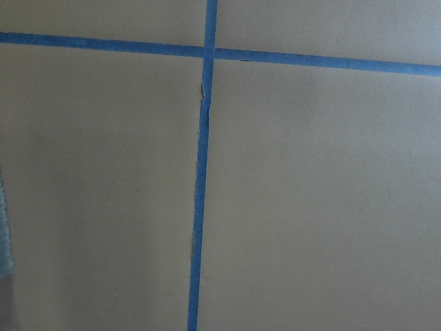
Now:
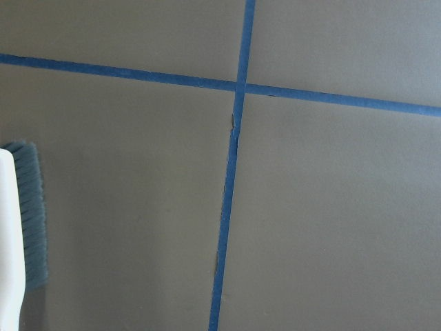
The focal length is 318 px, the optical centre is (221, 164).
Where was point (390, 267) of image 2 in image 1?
[380, 241]
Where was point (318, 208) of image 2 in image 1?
[300, 181]
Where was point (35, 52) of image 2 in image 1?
out of view
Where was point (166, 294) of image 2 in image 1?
[141, 280]
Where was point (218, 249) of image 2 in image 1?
[193, 230]
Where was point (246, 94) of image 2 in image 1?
[215, 59]
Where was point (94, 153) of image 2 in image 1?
[53, 132]
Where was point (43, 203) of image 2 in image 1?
[2, 189]
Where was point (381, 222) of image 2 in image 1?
[368, 193]
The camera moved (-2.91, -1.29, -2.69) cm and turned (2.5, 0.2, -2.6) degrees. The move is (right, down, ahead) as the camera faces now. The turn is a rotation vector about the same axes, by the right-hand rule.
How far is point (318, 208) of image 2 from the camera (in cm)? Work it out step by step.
Same point in image 1: (300, 181)
Lens distortion: small
Without the rotation = (300, 181) rotated by (-2.5, -0.2, 2.6) degrees = (298, 198)
Parallax in x = 298 − 318 = -20 px
Pixels from centre = 298 − 221 = 77 px
Depth = (focal length × move right − pixels from centre × move ahead) ÷ parallax = (318 × (-2.91) − 77 × (-2.69)) ÷ (-20) = (-925.38 − (-207.13)) ÷ (-20) = -718.25 ÷ (-20) = 35.9 cm
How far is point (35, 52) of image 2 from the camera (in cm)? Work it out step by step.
Same point in image 1: out of view, so can't triangulate
Estimated depth ≈ 32.4 cm
